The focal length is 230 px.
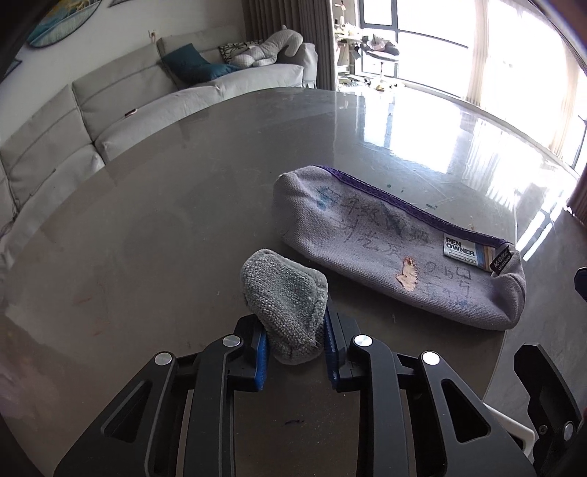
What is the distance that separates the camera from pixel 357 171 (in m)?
0.222

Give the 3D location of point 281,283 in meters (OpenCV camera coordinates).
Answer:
(-0.005, 0.017, 0.100)

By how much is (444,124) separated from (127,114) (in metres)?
1.380

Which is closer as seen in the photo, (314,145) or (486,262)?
(486,262)

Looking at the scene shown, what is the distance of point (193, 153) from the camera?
11.63 inches

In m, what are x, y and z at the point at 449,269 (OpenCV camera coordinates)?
(0.105, 0.016, 0.126)

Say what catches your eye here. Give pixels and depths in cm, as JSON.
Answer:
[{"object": "small grey cloth", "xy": [284, 304], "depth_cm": 9.4}, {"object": "table", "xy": [164, 221], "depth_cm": 19.9}, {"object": "pale purple pencil case", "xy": [396, 249], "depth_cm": 14.2}]

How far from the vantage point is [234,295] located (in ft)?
0.467

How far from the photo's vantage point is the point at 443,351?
103mm

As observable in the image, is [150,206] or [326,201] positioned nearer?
[326,201]

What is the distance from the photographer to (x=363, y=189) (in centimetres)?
17.0

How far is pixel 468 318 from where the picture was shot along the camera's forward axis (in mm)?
98

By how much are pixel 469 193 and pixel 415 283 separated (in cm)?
16.7

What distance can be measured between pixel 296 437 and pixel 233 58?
1.919m

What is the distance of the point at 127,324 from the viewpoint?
129mm

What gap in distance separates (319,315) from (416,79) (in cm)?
400.7

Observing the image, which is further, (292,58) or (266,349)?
(292,58)

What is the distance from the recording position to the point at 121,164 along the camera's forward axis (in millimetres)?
341
